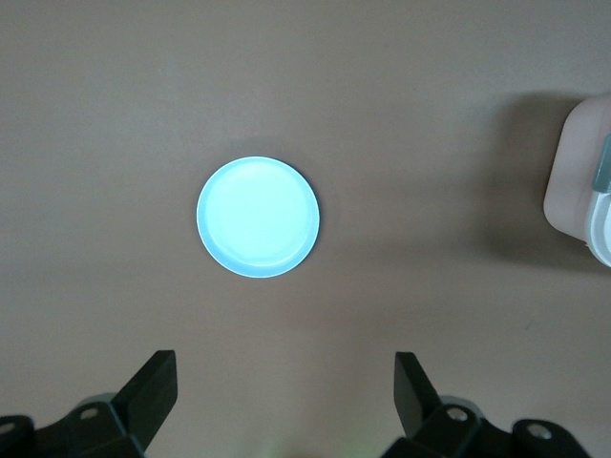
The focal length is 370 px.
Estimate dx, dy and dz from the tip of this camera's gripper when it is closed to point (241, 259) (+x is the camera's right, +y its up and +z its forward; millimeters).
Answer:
(-96, 21, 422)

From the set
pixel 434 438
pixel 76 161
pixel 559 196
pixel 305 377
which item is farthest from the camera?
pixel 305 377

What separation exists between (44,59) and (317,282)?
525 mm

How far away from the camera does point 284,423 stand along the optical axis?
65.7cm

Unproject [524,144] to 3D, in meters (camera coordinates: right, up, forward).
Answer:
(0.319, 0.131, 0.543)

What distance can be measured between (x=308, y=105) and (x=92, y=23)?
33.0cm

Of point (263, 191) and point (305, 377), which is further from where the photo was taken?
point (305, 377)

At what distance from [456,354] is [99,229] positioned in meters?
0.621

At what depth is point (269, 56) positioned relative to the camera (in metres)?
0.527

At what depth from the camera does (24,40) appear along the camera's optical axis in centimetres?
53.2

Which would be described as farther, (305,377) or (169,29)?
(305,377)

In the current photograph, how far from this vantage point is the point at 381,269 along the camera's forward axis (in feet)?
1.937

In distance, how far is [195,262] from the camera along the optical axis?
1.956 ft

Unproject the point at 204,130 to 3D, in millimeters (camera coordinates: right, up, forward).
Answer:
(-155, 154, 552)

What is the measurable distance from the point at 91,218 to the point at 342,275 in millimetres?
411

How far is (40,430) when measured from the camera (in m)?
0.104

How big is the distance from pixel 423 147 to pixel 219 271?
0.371 meters

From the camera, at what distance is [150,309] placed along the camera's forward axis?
0.616 m

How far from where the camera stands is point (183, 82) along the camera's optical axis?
0.538 m

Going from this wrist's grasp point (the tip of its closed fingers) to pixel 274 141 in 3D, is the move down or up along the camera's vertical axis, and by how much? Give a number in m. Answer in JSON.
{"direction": "up", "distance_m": 0.199}

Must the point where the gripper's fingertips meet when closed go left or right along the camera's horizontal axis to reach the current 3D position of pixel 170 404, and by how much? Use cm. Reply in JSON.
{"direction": "left", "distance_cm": 4.4}

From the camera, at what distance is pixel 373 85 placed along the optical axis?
532mm

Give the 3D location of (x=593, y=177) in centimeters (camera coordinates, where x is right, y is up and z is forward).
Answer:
(32.4, 6.3, 41.7)

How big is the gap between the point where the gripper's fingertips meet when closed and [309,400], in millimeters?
533

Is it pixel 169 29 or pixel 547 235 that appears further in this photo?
pixel 547 235

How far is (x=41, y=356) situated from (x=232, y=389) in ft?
1.114

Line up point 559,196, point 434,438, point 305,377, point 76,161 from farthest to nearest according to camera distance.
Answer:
point 305,377, point 76,161, point 559,196, point 434,438
